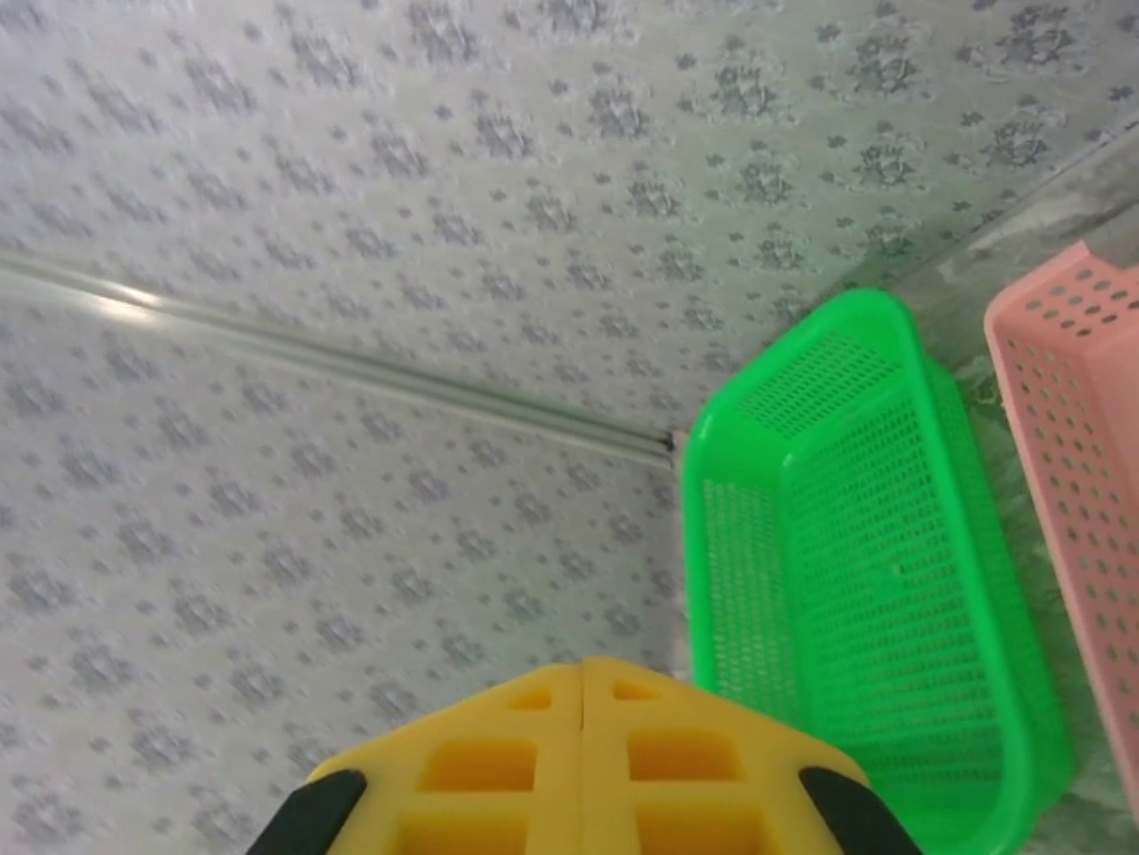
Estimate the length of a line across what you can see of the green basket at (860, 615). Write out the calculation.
Physical size ≈ 24.6 cm
Opposite edges: (695, 648), (1007, 548)
Size in pixels = √((1007 − 695)² + (648 − 548)²) = 328 px
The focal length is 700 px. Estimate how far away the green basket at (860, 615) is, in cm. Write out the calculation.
Depth = focal length × physical size ÷ size in pixels = 700 × 24.6 ÷ 328 = 52.5 cm
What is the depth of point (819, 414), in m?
0.620
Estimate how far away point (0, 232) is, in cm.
65.3
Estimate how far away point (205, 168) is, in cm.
56.2
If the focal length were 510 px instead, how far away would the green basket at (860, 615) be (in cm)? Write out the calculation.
Depth = focal length × physical size ÷ size in pixels = 510 × 24.6 ÷ 328 = 38.2 cm
